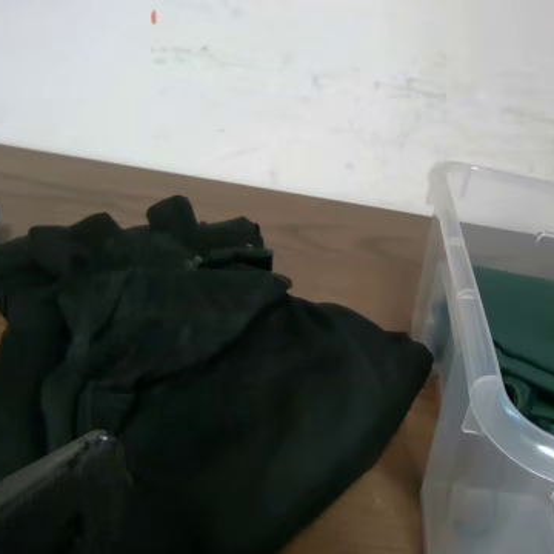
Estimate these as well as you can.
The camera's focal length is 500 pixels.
- sideways move needed to align with the container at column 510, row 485?
- 5.9 centimeters to the right
- The green garment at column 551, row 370 — how far ahead of the fingertips along the approach axis?
- 17.3 centimeters
- How far forward is the container, measured from the fingertips along where the gripper points?
- 6.0 centimeters
- Relative to the gripper, how far over to the left or right is the green garment?
- 12.1 centimeters to the right
- Please report the up or down distance, in the wrist camera image, between the gripper's pointing line and the container.
- 7.6 centimeters down
